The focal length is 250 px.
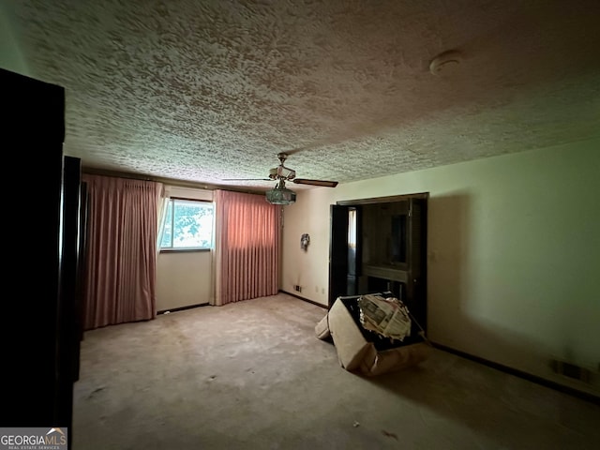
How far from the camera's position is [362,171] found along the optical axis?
3.50 meters

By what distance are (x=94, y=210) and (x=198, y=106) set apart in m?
2.94

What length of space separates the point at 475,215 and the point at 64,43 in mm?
3653

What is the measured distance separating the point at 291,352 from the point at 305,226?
2719mm

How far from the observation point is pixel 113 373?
248 centimetres

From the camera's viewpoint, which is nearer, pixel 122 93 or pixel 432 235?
pixel 122 93

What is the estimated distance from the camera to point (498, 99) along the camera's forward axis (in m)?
1.56

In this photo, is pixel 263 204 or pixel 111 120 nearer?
pixel 111 120

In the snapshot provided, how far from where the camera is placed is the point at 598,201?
7.01 feet

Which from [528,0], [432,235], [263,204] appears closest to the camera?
[528,0]

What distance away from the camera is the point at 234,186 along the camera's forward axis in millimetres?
4773

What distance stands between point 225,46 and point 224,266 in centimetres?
407

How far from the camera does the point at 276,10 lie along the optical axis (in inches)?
37.6

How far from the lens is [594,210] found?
7.09 ft

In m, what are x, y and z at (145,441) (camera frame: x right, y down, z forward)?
(-1.06, 1.48, 1.70)

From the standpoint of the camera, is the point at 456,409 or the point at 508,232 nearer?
the point at 456,409

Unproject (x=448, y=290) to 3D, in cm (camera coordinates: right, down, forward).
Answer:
(185, 81, 308)

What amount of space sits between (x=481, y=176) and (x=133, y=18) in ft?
10.9

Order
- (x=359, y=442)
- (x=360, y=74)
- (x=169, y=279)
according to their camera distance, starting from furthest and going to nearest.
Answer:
(x=169, y=279) → (x=359, y=442) → (x=360, y=74)

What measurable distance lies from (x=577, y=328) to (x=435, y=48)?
279 cm

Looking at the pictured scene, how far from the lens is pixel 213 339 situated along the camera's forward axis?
3.27m

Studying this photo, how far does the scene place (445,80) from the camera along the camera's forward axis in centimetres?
137

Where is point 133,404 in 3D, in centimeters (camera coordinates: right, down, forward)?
(-138, 149, 206)
